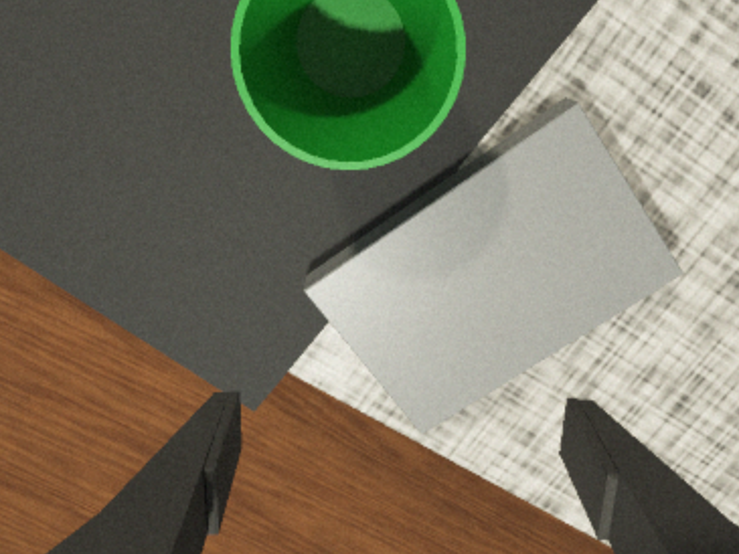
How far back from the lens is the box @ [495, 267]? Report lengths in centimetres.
The camera depth at the box @ [495, 267] is 35.0 cm.

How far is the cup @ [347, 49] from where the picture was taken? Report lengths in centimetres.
The picture puts the cup @ [347, 49] at a depth of 32.7 cm.

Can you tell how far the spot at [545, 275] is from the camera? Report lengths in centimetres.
From where the picture was taken, the spot at [545, 275] is about 35.2 cm away.

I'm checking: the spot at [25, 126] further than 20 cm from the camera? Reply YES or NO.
YES

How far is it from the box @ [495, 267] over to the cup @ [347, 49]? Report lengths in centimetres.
The actual distance between the box @ [495, 267] and the cup @ [347, 49] is close to 13.1 cm.

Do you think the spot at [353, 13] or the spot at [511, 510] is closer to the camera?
Of the spot at [353, 13] and the spot at [511, 510], the camera is closer to the spot at [353, 13].

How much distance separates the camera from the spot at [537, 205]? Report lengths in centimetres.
The spot at [537, 205] appears at a camera distance of 33.8 cm.

